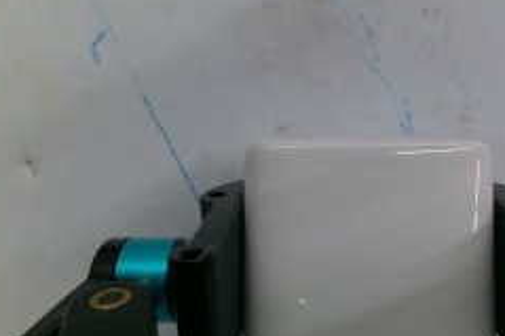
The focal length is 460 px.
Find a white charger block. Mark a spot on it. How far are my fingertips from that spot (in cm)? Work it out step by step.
Where the fingertips would meet: pixel (360, 241), depth ≈ 11.4 cm
White charger block: pixel (368, 332), depth ≈ 8.0 cm
Forward = object depth − fingertip depth = 8.0 − 11.4 = -3.4 cm
Right of the fingertips ≈ -0.1 cm
Down from the fingertips ≈ 1.4 cm
Straight-line distance = √(forward² + right² + down²) = √((-3.4)² + (-0.1)² + 1.4²) = 3.7 cm
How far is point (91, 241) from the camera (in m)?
0.111
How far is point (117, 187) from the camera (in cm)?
11.2
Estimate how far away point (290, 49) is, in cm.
11.4
